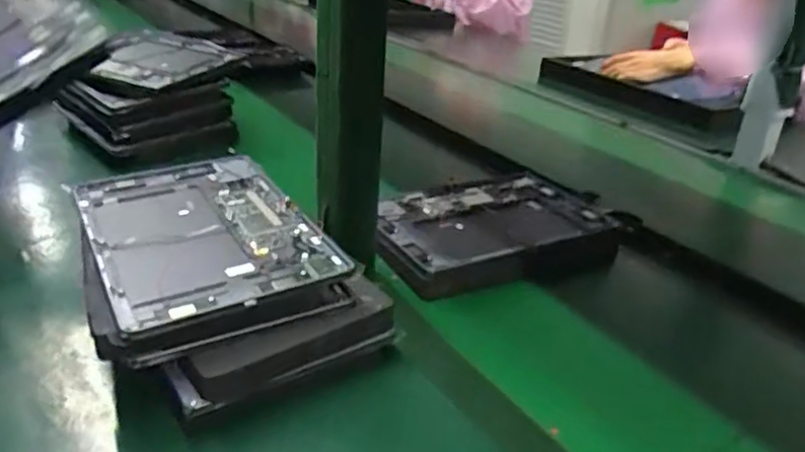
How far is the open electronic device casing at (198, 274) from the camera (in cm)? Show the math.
Edge pixels: (87, 322), (351, 257)
Physical span ≈ 22.9 cm
Apparent span = √((351 - 87)² + (322 - 257)²) = 272 px
Focal length ≈ 660 px
Depth = focal length · physical span / apparent span = 660 · 22.9 / 272 = 55.6 cm
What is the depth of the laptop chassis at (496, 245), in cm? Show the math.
Edge pixels: (378, 254), (602, 210)
Physical span ≈ 25.3 cm
Apparent span = √((602 - 378)² + (254 - 210)²) = 228 px
Depth = focal length · physical span / apparent span = 660 · 25.3 / 228 = 73.2 cm
